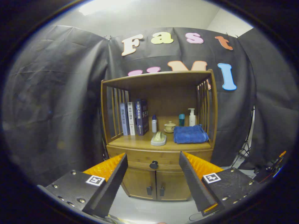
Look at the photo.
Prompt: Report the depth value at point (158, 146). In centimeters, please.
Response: 46.5

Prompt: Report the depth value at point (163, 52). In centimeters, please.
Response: 81.2

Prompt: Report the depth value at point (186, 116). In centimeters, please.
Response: 73.8

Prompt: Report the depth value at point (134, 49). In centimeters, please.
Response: 87.7

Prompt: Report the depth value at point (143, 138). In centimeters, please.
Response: 60.0

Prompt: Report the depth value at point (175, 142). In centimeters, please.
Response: 48.7

